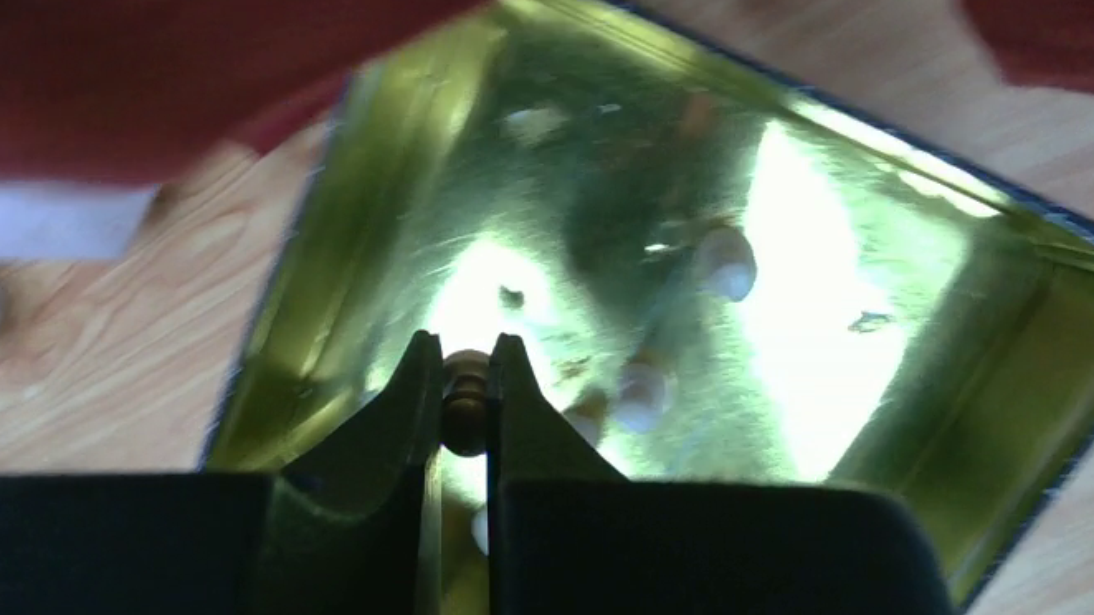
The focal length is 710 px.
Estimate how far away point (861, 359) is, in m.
0.190
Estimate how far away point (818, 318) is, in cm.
19.2
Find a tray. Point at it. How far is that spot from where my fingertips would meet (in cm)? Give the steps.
Where the fingertips would meet: at (475, 352), depth ≈ 14.9 cm
Tray: at (946, 333), depth ≈ 18.4 cm
Forward = object depth - fingertip depth = 18.4 - 14.9 = 3.5 cm
Right of the fingertips ≈ 12.1 cm
Down from the fingertips ≈ 0.0 cm
Distance = √(forward² + right² + down²) = √(3.5² + 12.1² + 0.0²) = 12.6 cm
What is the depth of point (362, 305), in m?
0.228
